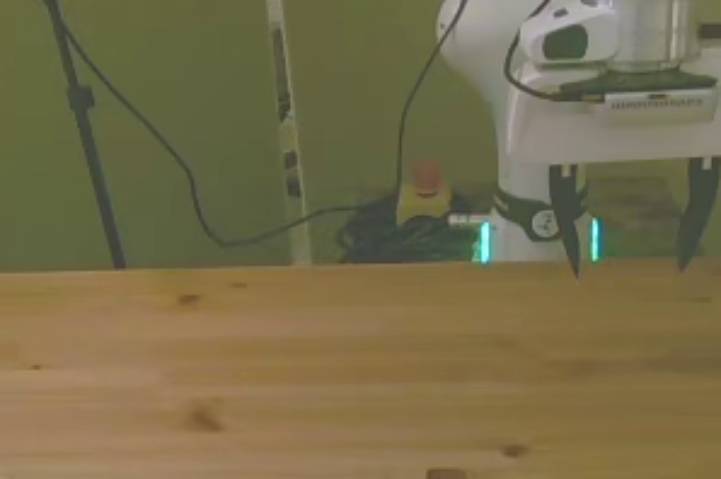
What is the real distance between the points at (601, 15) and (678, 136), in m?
0.113
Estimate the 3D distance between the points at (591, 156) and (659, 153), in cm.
5.1
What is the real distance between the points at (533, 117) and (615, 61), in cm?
7.3
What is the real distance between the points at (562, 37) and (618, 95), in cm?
6.6
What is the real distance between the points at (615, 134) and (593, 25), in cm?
8.7
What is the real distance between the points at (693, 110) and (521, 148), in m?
0.128
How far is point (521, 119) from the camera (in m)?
0.697
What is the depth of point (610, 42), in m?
0.651
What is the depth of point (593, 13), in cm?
65.6
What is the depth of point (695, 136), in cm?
70.1
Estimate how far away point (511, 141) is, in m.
0.706
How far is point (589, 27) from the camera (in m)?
0.652
